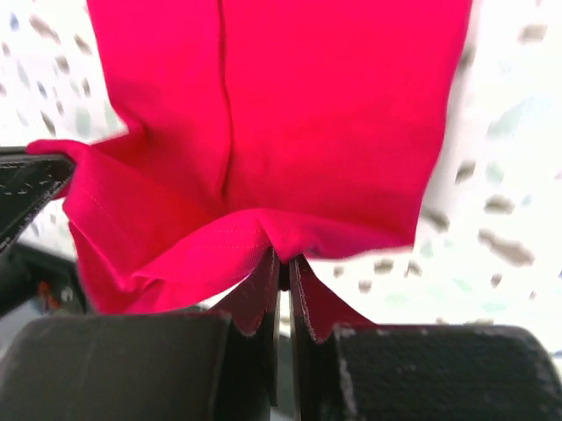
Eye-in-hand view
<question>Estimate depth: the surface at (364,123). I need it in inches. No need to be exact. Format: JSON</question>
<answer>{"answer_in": 7}</answer>
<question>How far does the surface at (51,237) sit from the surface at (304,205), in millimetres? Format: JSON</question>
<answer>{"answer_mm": 335}</answer>
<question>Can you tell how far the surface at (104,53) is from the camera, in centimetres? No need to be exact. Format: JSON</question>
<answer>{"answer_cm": 23}</answer>
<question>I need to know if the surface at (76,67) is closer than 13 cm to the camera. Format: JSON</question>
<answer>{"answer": false}</answer>
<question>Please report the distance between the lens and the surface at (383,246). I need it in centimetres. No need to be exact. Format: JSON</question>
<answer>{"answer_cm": 19}</answer>
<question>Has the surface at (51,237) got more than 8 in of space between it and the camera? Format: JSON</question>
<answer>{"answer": true}</answer>
